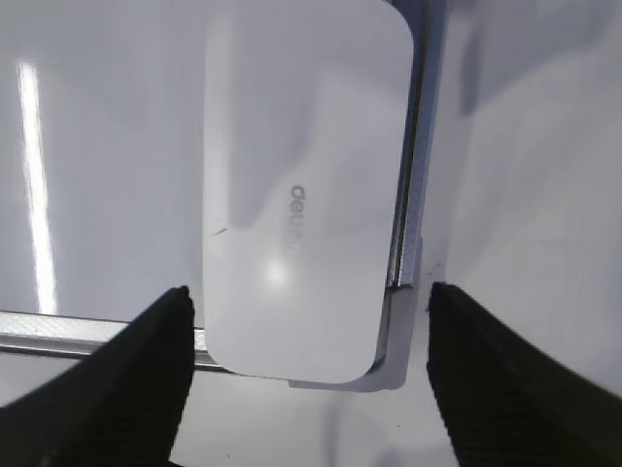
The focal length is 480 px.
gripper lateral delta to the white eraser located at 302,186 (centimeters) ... 0.1 left
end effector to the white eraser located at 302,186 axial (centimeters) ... 4.0
